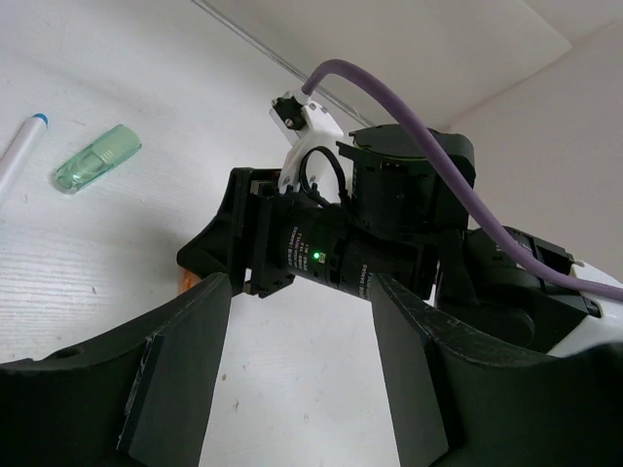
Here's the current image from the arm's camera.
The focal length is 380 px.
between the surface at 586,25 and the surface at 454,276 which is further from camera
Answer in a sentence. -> Depth comparison of the surface at 586,25 and the surface at 454,276: the farther is the surface at 586,25.
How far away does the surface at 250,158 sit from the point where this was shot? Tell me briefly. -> The surface at 250,158 sits 48 centimeters from the camera.
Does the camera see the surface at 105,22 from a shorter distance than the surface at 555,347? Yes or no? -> no
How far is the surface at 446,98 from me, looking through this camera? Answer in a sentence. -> From where the picture was taken, the surface at 446,98 is about 85 centimeters away.
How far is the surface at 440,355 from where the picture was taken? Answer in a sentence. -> From the lens, the surface at 440,355 is about 7 centimeters away.
